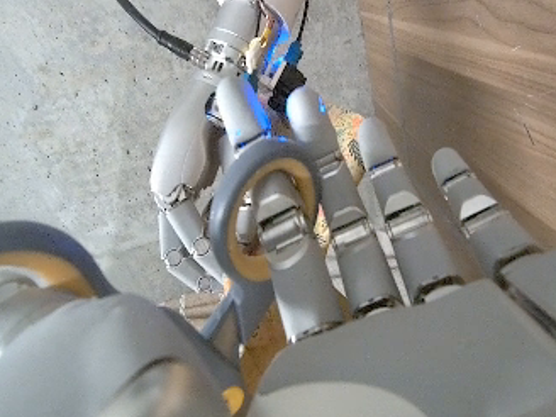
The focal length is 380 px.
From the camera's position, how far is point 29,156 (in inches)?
36.69

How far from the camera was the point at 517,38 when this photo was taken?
0.943ft

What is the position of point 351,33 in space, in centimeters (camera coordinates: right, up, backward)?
(17.1, 36.4, -84.1)

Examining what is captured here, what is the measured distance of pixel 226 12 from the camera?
1.137 feet

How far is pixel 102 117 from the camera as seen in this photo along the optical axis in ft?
2.950

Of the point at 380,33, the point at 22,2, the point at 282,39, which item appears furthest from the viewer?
the point at 22,2

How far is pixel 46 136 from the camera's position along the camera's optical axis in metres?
0.914

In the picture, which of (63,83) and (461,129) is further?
(63,83)

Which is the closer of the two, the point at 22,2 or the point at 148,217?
the point at 22,2

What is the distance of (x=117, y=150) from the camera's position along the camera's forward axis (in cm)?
92.9

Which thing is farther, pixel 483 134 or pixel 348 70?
pixel 348 70

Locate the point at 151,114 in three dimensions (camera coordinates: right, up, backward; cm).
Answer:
(-27.6, 19.4, -89.9)

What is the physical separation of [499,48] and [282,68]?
19.9cm

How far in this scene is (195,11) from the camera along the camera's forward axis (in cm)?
81.1

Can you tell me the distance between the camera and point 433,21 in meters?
0.444

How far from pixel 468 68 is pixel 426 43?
12.0 centimetres

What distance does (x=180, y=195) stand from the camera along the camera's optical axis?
0.321m

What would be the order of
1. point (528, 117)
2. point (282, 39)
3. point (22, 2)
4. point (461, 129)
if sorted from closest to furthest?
1. point (528, 117)
2. point (282, 39)
3. point (461, 129)
4. point (22, 2)

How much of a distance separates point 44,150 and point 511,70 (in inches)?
37.26

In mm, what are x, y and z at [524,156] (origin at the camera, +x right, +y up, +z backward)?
(225, 43, -317)

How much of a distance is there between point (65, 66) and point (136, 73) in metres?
0.137

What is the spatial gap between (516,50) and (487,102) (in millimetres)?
74
